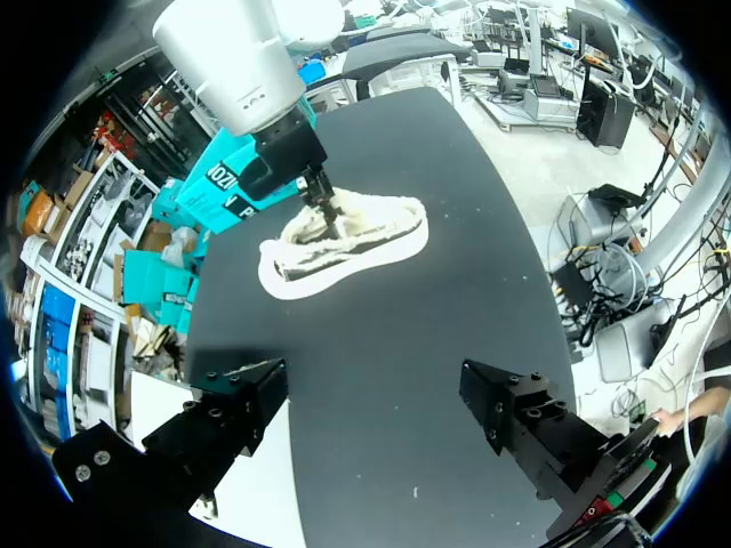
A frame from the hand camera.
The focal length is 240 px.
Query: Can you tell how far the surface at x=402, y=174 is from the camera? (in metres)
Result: I'd say 0.404 metres.
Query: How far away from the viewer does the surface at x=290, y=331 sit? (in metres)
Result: 0.342 metres or so.
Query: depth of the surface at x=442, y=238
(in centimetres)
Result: That's 32.9 centimetres.
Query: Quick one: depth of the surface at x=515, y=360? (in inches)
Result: It's 9.3 inches away.
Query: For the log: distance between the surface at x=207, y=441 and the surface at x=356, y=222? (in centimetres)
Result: Around 32.2 centimetres.
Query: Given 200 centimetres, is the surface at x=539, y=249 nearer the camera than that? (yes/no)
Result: yes
